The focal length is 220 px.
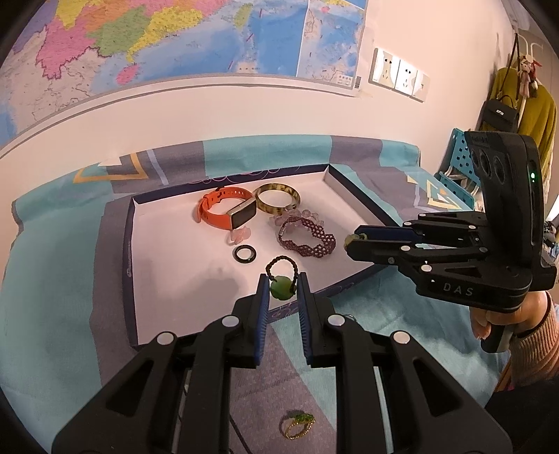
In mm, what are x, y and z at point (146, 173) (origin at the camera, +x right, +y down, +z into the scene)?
(-218, -84, 290)

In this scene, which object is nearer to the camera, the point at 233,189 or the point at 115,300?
the point at 115,300

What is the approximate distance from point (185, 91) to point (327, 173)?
0.865 ft

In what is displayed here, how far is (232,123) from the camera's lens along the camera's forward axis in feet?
1.07

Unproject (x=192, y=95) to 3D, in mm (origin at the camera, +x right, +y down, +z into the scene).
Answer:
(-136, -199, 264)

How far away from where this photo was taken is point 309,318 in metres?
0.08

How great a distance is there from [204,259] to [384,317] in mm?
190

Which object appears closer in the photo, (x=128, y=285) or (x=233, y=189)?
(x=128, y=285)

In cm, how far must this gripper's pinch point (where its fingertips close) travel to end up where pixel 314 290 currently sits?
8.0

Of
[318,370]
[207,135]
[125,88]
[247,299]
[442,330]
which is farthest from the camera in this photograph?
[207,135]

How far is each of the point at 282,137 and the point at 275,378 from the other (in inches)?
14.47

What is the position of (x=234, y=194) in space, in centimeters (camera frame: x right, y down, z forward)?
(-6.3, -4.1, 27.9)

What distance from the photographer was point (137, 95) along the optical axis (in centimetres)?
22.0

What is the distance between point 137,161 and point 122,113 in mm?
85

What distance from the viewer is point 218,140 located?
32.6cm

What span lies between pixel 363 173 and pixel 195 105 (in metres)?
0.32

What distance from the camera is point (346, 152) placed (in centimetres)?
44.2

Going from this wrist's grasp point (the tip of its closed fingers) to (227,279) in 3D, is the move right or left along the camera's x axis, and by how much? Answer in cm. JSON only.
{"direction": "left", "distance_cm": 5.0}

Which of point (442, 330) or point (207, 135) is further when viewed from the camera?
point (207, 135)

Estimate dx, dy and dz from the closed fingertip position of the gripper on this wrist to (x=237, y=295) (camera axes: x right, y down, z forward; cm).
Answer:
(-4.0, 2.8, 5.2)

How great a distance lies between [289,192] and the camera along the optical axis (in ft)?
1.01

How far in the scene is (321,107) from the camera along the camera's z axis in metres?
0.37

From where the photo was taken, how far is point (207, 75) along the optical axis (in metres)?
0.25

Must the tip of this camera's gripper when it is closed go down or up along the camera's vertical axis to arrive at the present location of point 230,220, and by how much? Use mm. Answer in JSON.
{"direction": "up", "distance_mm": 40}

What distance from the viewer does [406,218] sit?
0.31m

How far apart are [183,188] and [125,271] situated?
13.2cm

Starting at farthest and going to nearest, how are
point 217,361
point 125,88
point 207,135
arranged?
point 207,135 > point 125,88 > point 217,361
